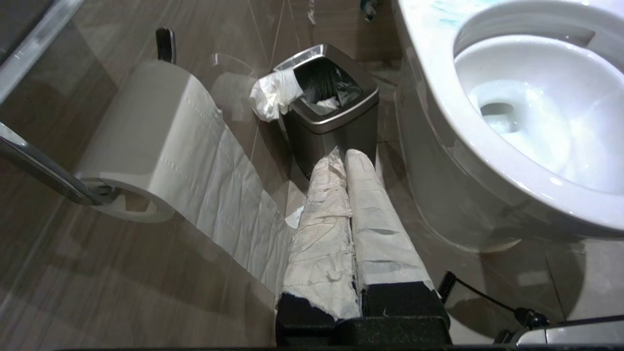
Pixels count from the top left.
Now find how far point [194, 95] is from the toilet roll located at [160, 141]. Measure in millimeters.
55

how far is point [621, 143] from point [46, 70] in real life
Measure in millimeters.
722

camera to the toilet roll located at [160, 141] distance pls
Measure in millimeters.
209

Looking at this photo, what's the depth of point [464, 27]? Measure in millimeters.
540

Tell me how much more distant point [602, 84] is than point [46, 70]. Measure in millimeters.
297

